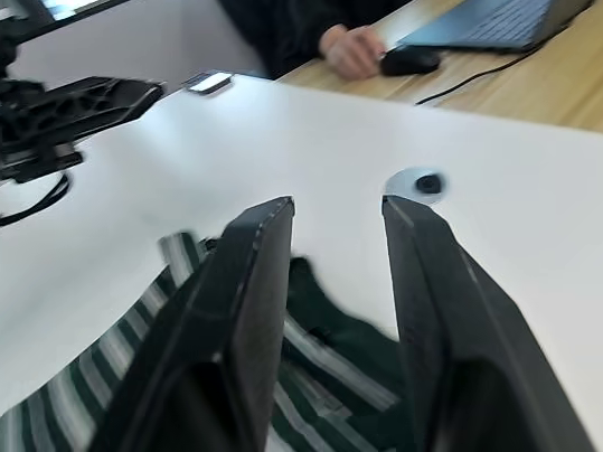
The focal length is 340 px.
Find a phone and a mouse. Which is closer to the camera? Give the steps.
Phone: pixel (206, 83), depth ≈ 84.4 cm
Mouse: pixel (415, 63), depth ≈ 54.1 cm
Depths: 54.1 < 84.4
Answer: mouse
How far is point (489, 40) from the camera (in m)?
0.549
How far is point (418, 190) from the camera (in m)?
0.326
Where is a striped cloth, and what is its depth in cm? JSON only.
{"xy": [340, 379], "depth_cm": 20.2}
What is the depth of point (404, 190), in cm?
33.3
